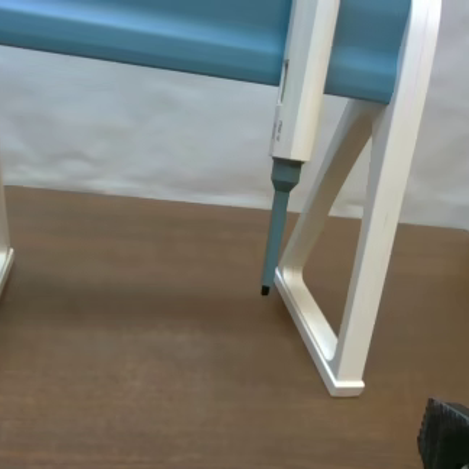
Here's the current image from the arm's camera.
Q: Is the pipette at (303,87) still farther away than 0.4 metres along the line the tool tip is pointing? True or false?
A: False.
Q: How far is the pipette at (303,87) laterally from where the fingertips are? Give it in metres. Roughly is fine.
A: 0.05 metres right.
